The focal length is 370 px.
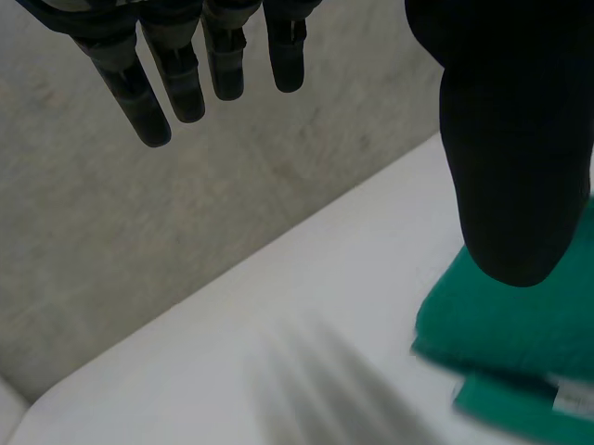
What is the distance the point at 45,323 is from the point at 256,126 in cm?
49.7

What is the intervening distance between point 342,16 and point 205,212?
46.0 cm

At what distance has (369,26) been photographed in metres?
0.720

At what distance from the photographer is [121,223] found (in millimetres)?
624

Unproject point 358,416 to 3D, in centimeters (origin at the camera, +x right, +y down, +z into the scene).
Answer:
(4.5, 14.1, 26.7)

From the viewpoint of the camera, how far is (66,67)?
0.558 meters

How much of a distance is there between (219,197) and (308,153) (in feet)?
0.640

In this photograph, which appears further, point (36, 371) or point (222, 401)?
point (36, 371)

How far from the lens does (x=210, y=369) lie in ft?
1.394

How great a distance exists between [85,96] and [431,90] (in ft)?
2.200

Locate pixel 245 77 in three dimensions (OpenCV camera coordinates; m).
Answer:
(-0.095, -0.269, 0.658)

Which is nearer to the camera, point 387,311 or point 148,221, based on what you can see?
point 387,311

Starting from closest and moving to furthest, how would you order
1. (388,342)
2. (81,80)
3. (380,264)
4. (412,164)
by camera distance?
(388,342)
(380,264)
(81,80)
(412,164)

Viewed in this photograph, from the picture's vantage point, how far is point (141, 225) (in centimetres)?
63.7

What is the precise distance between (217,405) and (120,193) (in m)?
0.412

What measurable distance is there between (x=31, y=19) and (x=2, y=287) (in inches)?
16.24

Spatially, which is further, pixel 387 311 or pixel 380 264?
pixel 380 264

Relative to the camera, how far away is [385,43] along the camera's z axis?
2.421 ft

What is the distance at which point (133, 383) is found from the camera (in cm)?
48.9

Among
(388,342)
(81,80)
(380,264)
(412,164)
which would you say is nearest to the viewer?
(388,342)

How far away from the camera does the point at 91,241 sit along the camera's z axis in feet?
2.008

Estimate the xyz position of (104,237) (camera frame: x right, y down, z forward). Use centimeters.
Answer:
(-33.0, 2.1, 61.8)

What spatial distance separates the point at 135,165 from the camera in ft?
2.027
